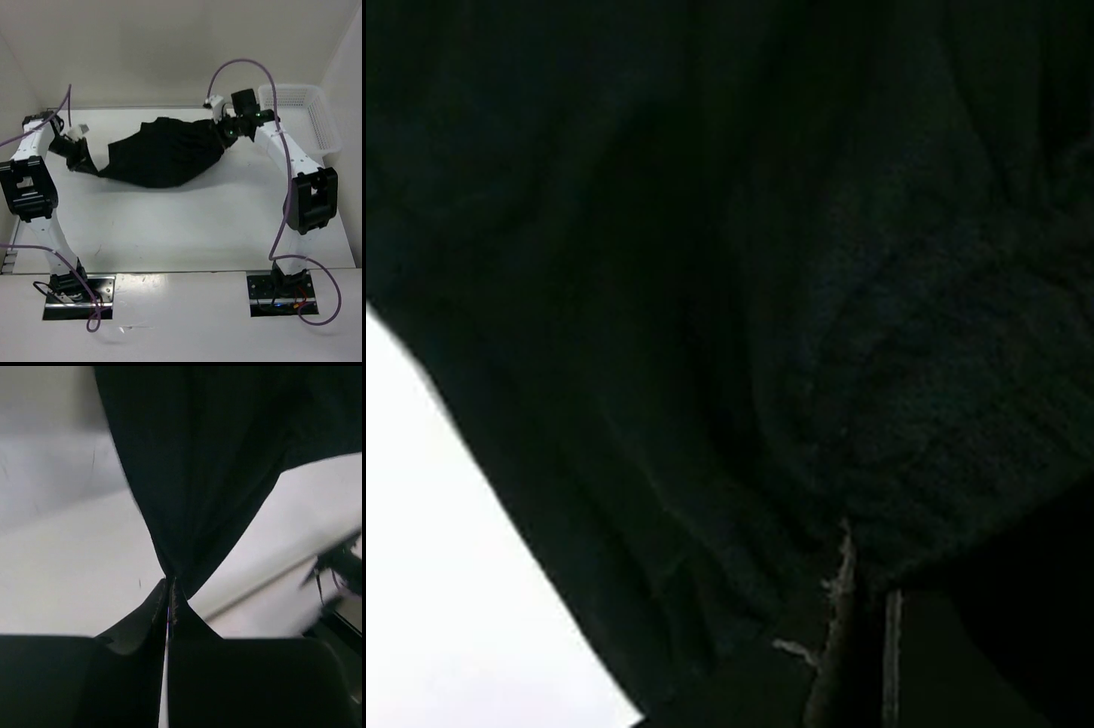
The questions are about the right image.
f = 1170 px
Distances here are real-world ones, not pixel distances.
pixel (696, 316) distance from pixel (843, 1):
75 millimeters
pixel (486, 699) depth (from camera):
342 millimeters
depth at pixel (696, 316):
259 millimeters
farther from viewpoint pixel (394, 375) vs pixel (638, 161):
Pixel (394, 375)
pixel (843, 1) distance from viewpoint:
254 millimeters
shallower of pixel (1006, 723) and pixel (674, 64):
Pixel (1006, 723)
